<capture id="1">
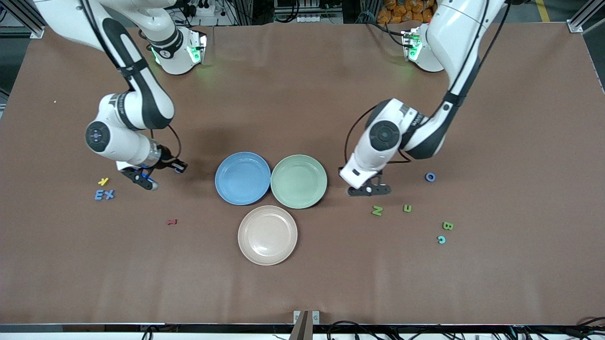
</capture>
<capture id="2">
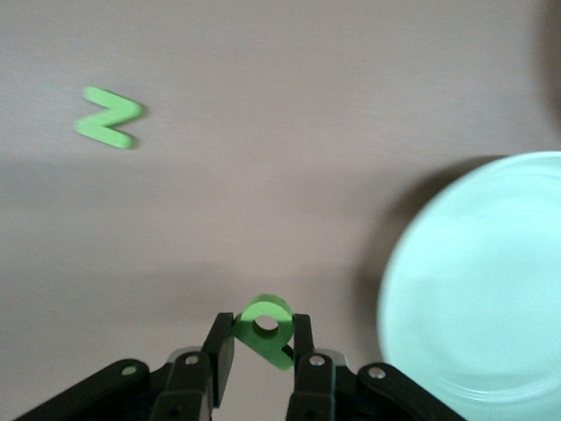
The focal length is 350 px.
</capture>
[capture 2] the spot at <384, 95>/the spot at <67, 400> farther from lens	the spot at <384, 95>
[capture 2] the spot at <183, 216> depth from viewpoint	22 centimeters
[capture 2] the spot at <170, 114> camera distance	21 centimeters
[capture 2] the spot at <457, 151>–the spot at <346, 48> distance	9 centimeters
